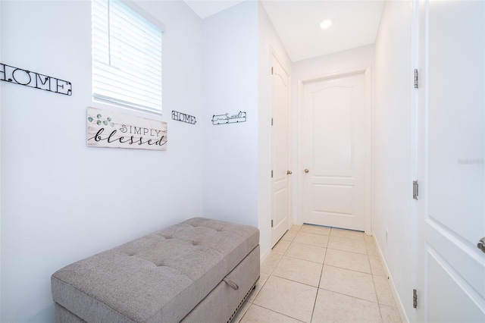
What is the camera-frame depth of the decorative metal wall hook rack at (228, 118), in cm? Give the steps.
Edge pixels: (211, 120), (246, 116)
Actual size parallel to the image plane ≈ 39.7 cm
Apparent size = √((246 - 211)² + (120 - 116)²) = 35 px
Focal length ≈ 190 px
Depth = focal length · actual size / apparent size = 190 · 39.7 / 35 = 215.5 cm
